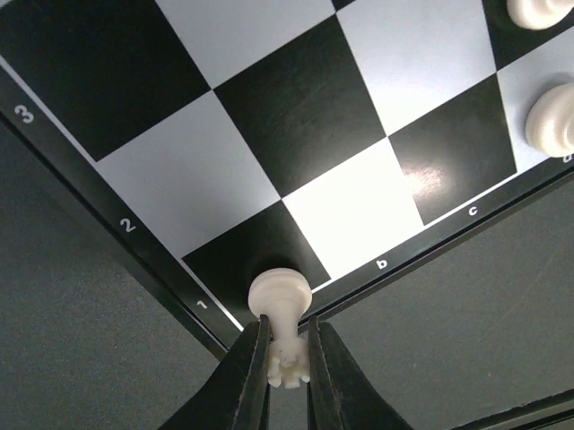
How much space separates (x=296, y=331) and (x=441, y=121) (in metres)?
0.066

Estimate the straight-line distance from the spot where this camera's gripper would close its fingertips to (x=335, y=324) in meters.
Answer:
0.046

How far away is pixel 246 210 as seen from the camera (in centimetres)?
9.2

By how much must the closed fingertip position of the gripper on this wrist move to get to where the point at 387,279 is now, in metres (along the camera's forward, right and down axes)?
(0.016, 0.031, -0.013)

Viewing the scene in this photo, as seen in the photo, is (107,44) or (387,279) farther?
(387,279)

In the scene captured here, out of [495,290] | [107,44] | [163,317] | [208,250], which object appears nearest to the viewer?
[107,44]

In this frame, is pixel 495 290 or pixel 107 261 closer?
pixel 107 261

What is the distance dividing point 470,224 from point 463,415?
0.135 metres

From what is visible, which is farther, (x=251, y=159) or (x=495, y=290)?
(x=495, y=290)

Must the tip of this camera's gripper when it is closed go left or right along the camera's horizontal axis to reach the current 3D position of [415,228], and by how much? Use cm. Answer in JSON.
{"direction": "right", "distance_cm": 3.7}

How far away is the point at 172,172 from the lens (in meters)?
0.084

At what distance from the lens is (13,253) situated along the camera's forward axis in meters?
0.100

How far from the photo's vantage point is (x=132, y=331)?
0.120m

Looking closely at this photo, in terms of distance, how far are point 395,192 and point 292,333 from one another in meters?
0.047

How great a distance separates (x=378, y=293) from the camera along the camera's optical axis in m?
0.134

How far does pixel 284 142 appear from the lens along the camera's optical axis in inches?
3.38

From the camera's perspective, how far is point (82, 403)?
13.0 cm

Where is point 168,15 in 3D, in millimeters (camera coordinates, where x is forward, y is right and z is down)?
(70, -24, -41)

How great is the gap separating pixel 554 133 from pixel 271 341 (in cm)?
9.0

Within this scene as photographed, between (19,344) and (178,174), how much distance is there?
0.086m

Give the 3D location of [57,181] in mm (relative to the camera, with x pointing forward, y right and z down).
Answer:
(79, -53, -8)

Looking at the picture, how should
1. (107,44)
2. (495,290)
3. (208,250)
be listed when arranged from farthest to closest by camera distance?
(495,290), (208,250), (107,44)

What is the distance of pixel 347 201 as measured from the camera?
0.315 ft

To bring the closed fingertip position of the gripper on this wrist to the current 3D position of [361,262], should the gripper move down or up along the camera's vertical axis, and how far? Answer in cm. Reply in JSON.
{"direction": "up", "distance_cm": 2.0}

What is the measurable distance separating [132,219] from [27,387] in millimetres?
87

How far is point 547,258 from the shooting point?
5.67 inches

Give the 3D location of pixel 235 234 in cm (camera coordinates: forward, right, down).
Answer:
(9.4, -1.4, 0.5)
